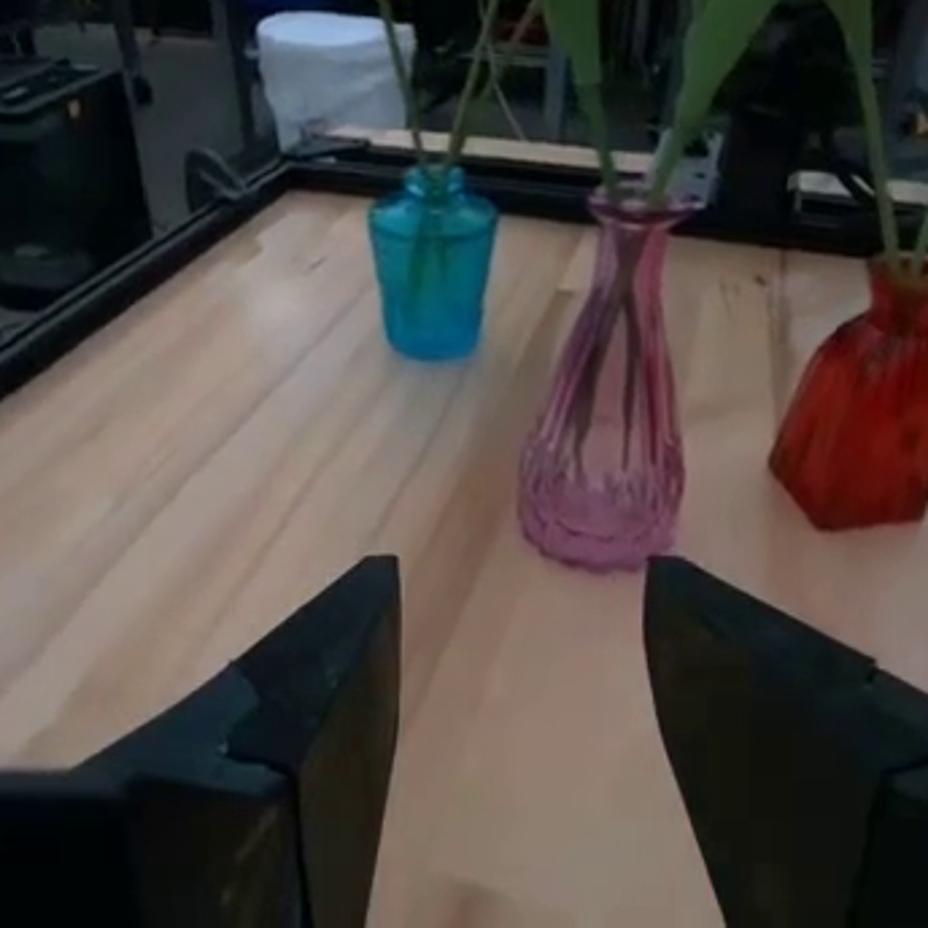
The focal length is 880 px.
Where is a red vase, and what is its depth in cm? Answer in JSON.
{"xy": [859, 446], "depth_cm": 35.1}
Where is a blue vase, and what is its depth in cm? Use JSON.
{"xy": [432, 222], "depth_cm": 45.7}
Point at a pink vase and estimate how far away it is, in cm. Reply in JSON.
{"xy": [600, 459], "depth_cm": 34.4}
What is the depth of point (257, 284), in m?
0.575
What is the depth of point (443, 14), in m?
2.863
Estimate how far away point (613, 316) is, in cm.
31.8
